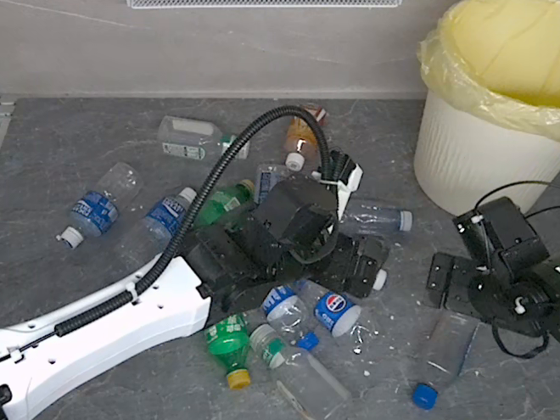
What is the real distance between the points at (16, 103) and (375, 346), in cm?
83.4
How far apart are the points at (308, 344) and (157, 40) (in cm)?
61.7
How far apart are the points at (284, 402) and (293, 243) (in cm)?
36.5
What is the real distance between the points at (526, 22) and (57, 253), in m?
0.844
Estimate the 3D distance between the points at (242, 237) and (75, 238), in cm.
47.9
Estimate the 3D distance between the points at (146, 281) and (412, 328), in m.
0.550
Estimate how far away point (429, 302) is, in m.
0.761
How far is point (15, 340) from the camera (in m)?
0.453
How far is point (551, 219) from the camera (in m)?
1.058
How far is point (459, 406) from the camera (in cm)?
85.7
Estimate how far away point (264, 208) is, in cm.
58.2
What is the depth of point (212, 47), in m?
1.173
